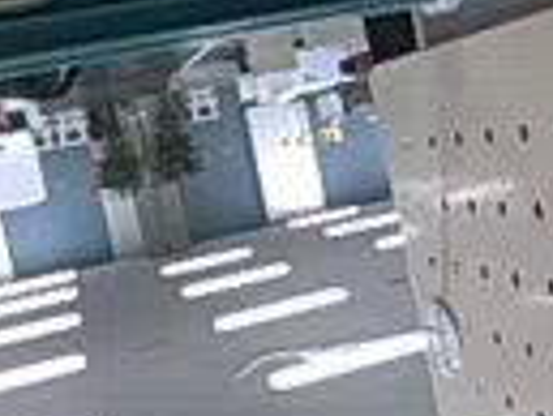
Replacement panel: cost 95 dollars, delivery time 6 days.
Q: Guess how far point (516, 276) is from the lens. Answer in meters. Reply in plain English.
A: Roughly 0.36 metres from the viewpoint.
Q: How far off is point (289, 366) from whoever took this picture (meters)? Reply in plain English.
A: 4.64 metres.
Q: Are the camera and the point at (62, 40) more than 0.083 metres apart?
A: Yes.
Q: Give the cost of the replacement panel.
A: 95 dollars
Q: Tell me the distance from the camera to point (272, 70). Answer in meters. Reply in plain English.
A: That's 6.45 metres.
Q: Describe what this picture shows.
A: A blurry, tilted view shows a grey surface with white bars, blue areas and dark green shapes behind it, and a tan panel with rows of small dark marks on the right.
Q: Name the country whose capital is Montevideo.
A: Montevideo is the capital of Uruguay.
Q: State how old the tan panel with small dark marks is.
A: Can't tell from the photo
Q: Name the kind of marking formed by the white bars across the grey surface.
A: Stripes
